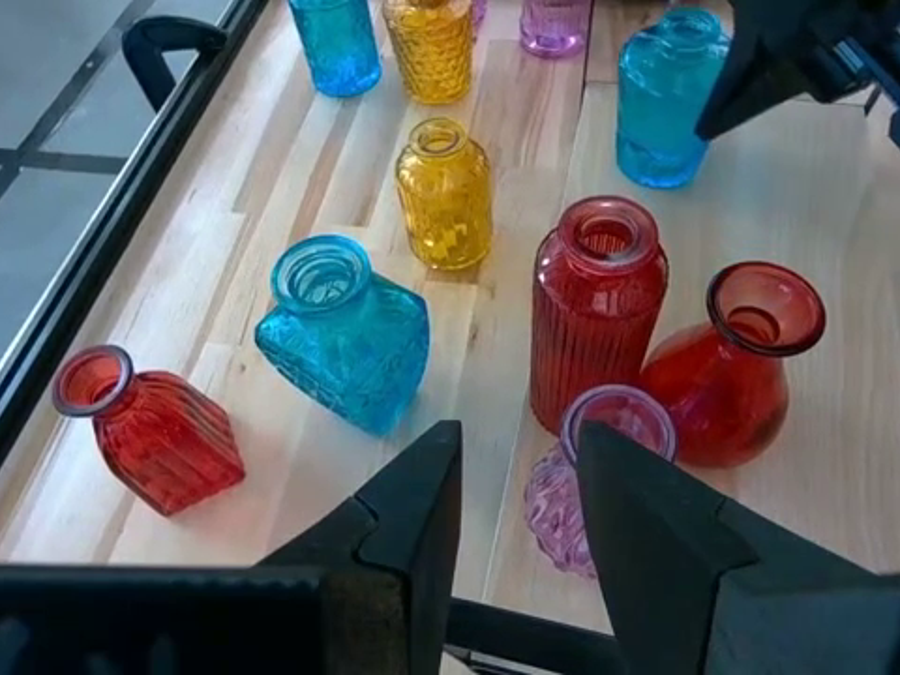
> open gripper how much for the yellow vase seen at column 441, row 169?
I'd say 5.9 cm.
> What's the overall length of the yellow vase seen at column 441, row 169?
I'd put the yellow vase seen at column 441, row 169 at 9.9 cm.
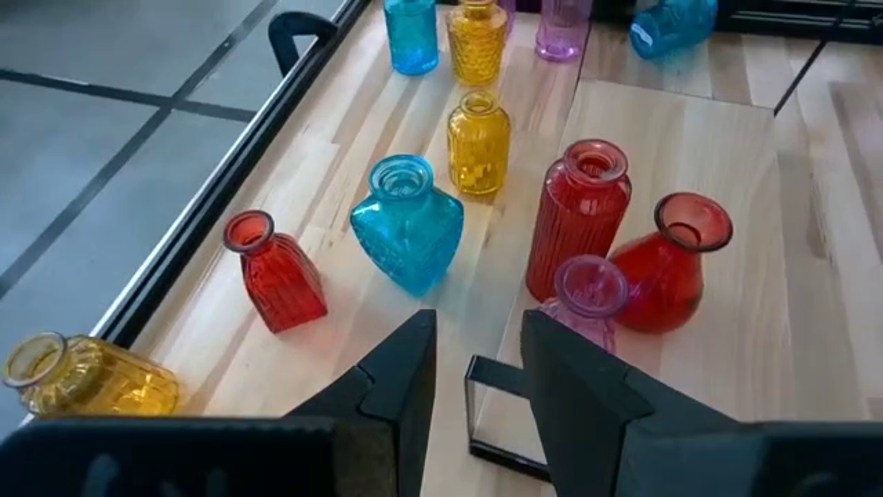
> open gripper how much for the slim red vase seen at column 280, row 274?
I'd say 5.0 cm.
